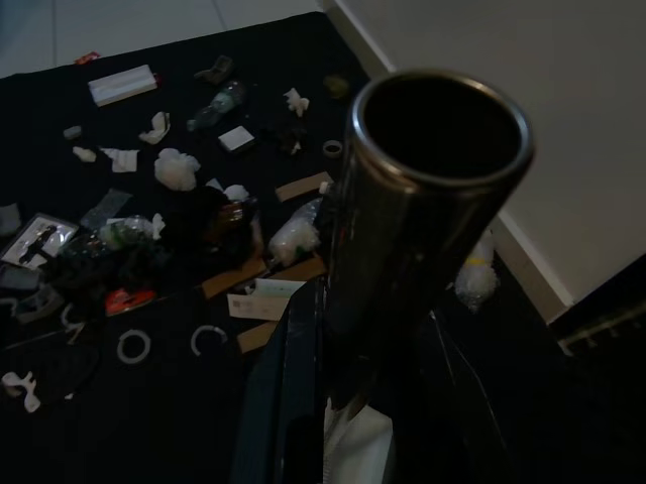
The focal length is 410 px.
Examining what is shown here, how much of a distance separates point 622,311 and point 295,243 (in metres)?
0.639

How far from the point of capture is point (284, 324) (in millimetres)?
78

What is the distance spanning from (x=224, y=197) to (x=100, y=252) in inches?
11.19

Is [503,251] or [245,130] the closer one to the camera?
[503,251]

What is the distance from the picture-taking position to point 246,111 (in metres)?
1.097

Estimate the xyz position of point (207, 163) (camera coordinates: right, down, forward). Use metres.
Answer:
(-0.288, -0.188, 0.997)

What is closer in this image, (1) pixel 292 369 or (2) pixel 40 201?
(1) pixel 292 369

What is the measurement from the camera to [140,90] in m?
1.153

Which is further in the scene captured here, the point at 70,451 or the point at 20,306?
the point at 20,306

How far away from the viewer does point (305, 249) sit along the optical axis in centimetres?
81.2

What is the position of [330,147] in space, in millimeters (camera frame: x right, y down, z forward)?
(13, -231, 1012)

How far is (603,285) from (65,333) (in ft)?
3.105

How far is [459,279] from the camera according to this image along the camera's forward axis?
2.571ft

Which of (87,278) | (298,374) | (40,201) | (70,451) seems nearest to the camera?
(298,374)

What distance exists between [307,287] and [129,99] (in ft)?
4.117

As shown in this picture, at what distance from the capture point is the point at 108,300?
79.8cm

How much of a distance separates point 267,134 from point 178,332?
21.13 inches

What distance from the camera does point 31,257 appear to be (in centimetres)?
84.9

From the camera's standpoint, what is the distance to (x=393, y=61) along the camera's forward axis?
1.042m

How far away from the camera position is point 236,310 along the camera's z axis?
773 mm

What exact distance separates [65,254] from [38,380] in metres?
0.249

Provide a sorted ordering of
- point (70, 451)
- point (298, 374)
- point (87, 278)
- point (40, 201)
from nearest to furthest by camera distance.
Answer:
point (298, 374) → point (70, 451) → point (87, 278) → point (40, 201)

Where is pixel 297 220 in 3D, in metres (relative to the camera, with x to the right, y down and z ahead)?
(-0.056, -0.041, 0.820)
